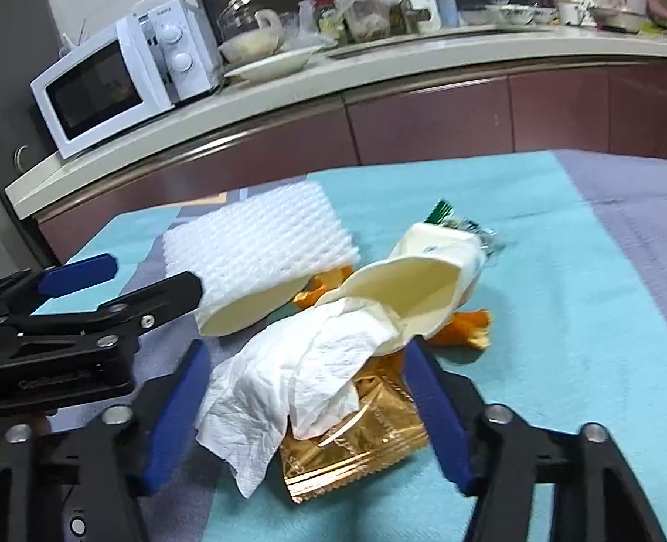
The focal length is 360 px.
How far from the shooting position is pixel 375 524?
0.12m

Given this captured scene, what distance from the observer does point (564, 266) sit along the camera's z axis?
0.20m

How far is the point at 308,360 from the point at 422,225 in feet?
0.32

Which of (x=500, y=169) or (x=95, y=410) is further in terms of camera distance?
(x=500, y=169)

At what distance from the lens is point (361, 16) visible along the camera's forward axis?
2.838 feet

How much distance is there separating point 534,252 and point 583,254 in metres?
0.04

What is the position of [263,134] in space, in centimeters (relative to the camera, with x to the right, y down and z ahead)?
(-11.9, -23.6, 58.1)

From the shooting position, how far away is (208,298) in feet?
0.64

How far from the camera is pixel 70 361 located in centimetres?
9.4

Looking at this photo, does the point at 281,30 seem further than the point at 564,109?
Yes

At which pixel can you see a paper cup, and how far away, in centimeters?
(419, 277), 13.1 centimeters

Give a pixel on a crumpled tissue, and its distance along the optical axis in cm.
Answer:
(302, 377), 12.1 cm

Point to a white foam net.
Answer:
(254, 230)

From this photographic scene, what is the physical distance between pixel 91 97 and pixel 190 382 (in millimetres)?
862

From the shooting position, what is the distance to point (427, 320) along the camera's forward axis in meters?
0.13

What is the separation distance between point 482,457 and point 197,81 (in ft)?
2.77

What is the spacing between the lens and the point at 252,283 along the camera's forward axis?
0.20 meters

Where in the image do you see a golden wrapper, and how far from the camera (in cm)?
[354, 435], 12.4 cm

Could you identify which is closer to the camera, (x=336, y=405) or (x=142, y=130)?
(x=336, y=405)

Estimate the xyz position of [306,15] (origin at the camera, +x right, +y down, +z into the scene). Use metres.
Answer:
(-0.072, -0.825, 0.948)

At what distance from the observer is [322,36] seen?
0.91 meters
